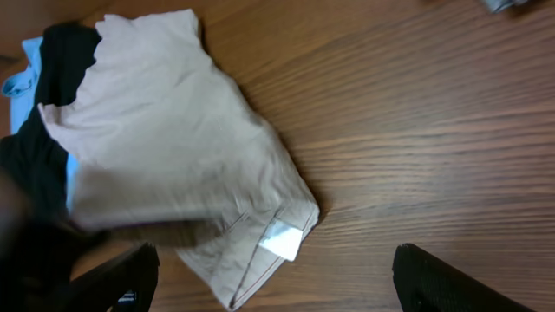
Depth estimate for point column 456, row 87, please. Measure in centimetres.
about 26.1 centimetres

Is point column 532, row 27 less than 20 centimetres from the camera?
no

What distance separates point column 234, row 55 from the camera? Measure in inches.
about 15.7 inches

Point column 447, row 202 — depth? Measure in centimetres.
about 25.1 centimetres

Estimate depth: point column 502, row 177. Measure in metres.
about 0.235 metres

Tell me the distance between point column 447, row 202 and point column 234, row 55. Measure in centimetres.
about 31.8 centimetres

